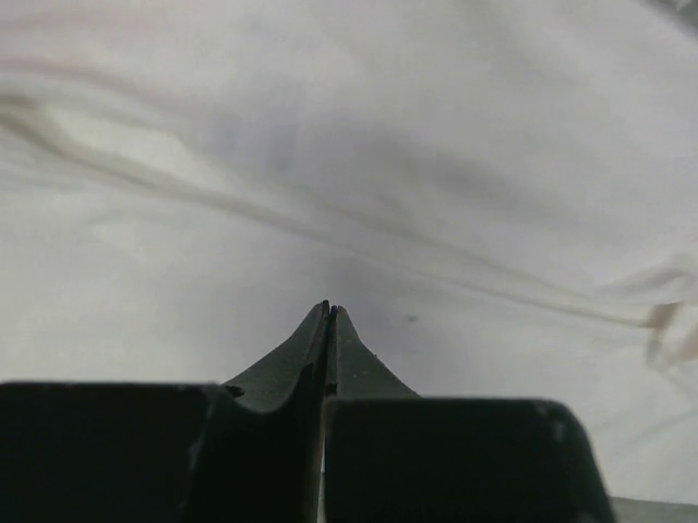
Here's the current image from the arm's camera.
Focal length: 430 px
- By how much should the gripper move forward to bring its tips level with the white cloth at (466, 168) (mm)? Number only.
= 71
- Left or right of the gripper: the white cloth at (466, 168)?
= right
